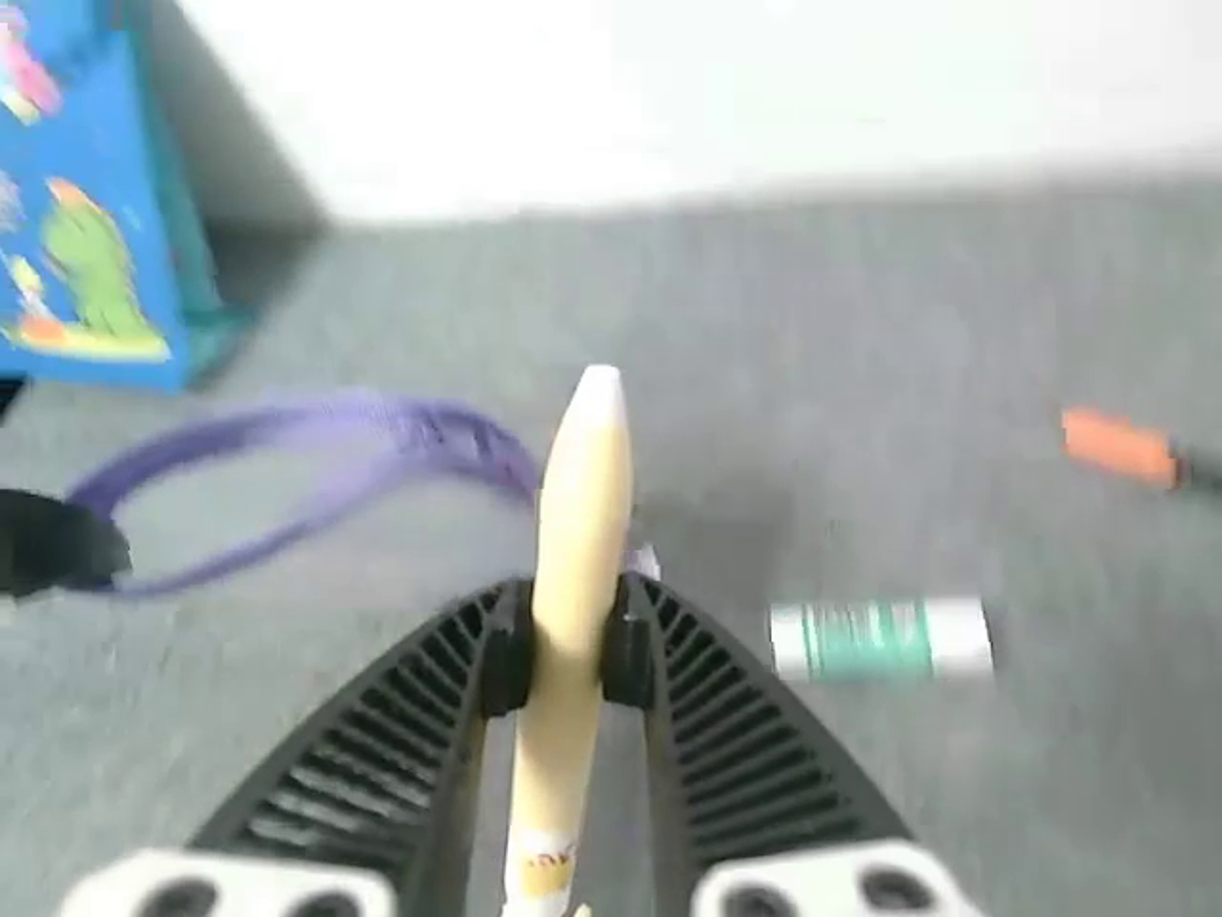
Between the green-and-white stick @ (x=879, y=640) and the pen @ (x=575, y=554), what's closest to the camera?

pen

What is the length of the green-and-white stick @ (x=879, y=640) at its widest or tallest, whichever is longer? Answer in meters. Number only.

0.083

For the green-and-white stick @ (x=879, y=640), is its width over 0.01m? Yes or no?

Yes.

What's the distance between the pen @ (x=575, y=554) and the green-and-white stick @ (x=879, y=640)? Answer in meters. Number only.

0.267

